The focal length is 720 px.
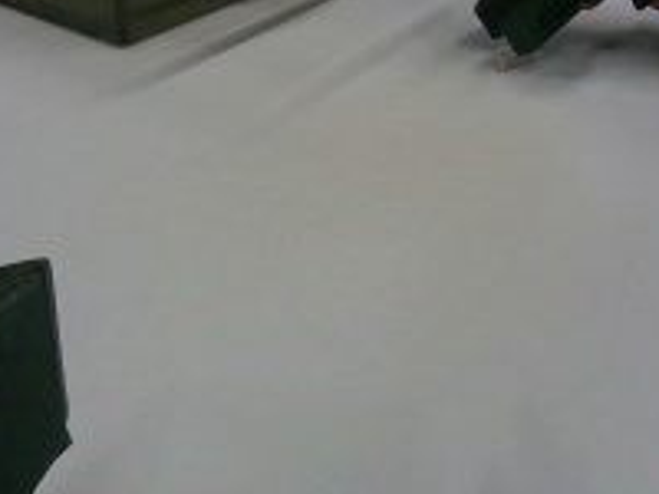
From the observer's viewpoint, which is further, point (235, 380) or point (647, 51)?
point (647, 51)

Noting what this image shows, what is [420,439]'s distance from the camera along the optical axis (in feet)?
0.622

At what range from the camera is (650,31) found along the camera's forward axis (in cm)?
47.6

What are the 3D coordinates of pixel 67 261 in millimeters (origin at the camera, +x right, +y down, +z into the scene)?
(-86, 5, 237)

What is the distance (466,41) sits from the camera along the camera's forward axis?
0.427m

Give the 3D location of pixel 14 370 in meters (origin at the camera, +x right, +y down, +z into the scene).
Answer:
(-0.036, 0.014, 0.081)

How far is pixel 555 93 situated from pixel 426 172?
0.120 metres

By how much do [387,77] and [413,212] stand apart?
0.411ft

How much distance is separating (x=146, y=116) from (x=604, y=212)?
0.200 metres

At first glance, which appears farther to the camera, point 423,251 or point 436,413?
point 423,251

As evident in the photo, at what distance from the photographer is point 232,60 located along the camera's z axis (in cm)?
37.5

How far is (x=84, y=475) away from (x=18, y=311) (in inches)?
4.18

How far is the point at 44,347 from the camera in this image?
8.6 cm

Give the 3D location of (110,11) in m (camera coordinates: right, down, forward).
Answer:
(-0.112, -0.120, 0.368)

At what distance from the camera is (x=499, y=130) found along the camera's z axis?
1.113ft

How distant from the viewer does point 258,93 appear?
13.67 inches

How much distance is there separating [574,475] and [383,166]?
0.157m

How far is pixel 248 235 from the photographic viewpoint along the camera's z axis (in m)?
0.257

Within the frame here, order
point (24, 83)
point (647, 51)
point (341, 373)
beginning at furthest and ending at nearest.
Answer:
point (647, 51)
point (24, 83)
point (341, 373)

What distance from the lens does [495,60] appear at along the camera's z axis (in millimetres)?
406

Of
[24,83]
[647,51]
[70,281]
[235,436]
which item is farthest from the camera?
[647,51]

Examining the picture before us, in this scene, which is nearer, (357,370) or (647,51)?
(357,370)

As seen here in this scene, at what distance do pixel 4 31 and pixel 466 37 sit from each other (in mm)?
260
